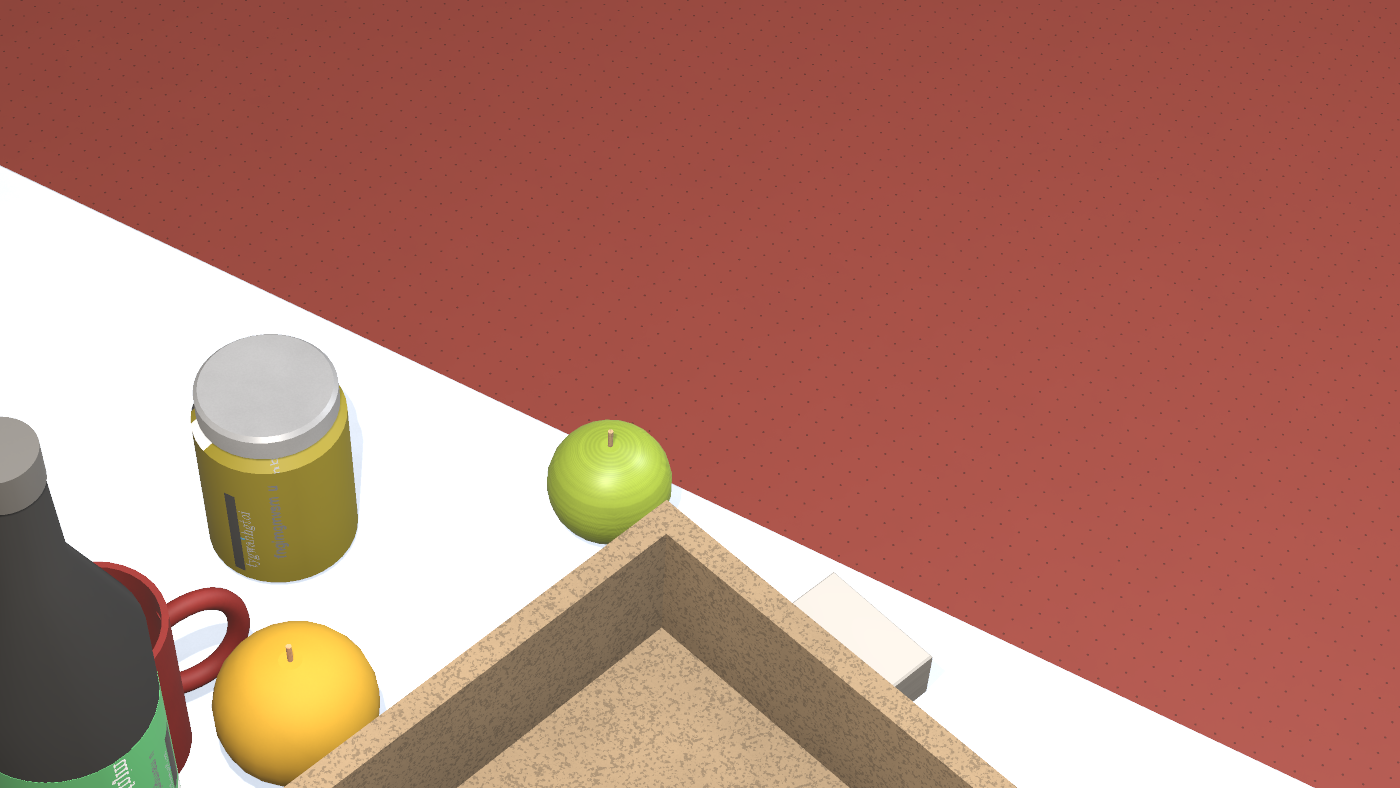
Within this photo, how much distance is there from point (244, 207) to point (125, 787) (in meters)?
1.27

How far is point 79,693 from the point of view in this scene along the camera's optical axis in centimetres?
94.5

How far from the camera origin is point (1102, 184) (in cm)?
228.1

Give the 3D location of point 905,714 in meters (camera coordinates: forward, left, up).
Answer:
(1.099, -0.087, -0.136)

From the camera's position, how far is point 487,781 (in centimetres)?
115.3

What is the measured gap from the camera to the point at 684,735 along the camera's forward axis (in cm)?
117.3

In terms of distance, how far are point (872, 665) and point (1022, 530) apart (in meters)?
0.87

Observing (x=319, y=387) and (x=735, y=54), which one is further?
(x=735, y=54)

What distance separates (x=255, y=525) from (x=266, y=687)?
0.336 ft

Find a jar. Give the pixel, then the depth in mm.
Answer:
(274, 458), 1154 mm

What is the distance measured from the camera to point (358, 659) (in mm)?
1130

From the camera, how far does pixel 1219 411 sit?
211.3cm

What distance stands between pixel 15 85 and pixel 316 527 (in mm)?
1240

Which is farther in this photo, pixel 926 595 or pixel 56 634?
pixel 926 595

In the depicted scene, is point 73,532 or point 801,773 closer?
point 801,773

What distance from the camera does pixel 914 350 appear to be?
84.38 inches

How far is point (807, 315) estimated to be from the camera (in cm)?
216.4

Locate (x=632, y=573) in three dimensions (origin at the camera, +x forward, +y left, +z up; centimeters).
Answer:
(115.5, 3.0, -8.0)
